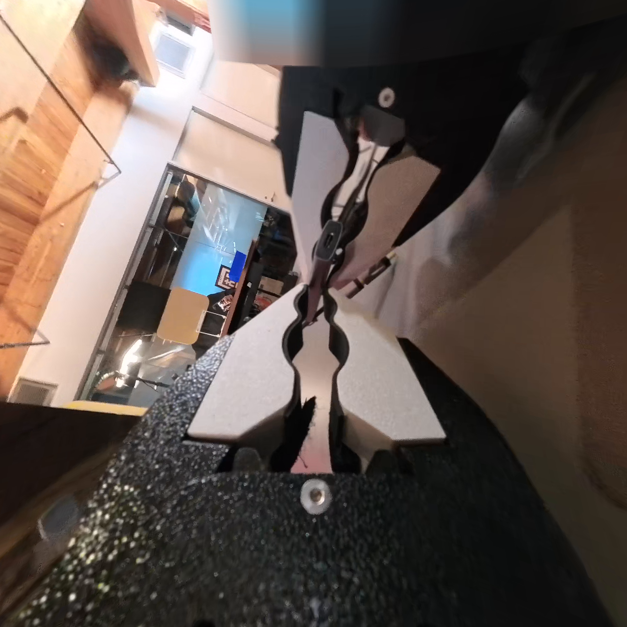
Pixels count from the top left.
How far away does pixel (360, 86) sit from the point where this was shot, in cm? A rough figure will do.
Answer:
10 centimetres.
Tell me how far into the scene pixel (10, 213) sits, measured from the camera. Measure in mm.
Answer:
2849 millimetres.
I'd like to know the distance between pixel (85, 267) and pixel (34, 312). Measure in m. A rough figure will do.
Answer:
0.75 metres.
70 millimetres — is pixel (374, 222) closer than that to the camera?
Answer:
No.
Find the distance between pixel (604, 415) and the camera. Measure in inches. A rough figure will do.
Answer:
3 inches.
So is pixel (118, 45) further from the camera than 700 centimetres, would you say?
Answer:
No.
